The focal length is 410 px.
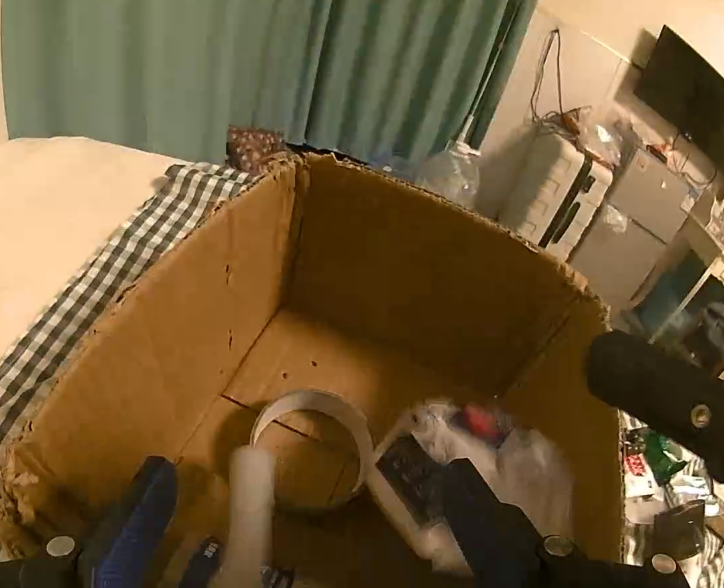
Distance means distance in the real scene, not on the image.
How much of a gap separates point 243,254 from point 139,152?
38.7 cm

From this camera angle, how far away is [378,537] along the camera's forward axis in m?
0.224

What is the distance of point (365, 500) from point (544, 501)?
0.430 ft

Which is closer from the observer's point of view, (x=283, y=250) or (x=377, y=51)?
(x=283, y=250)

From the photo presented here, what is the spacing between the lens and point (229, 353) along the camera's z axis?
261mm

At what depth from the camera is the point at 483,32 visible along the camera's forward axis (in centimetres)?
156.7

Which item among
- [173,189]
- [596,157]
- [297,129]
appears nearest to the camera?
[173,189]

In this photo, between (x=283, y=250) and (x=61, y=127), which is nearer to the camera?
(x=283, y=250)

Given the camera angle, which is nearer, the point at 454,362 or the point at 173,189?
the point at 454,362

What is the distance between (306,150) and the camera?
208.6 centimetres

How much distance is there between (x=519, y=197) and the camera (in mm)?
1727

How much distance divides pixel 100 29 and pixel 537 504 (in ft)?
3.062

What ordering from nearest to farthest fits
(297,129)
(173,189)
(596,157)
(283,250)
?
1. (283,250)
2. (173,189)
3. (596,157)
4. (297,129)

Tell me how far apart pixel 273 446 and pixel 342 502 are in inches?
2.36

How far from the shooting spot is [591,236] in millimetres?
1572

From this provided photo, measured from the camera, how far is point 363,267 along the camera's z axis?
29.1 centimetres

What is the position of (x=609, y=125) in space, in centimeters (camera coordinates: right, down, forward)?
(117.4, -82.6, 156.2)

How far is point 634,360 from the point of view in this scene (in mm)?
86

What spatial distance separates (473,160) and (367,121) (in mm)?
711

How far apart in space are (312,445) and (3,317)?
0.959 ft

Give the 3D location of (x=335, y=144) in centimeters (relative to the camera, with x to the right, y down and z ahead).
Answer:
(-12.3, -79.5, 207.9)

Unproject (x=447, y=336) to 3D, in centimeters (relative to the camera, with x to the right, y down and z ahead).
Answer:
(6.5, 3.1, 30.4)

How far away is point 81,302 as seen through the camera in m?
0.295
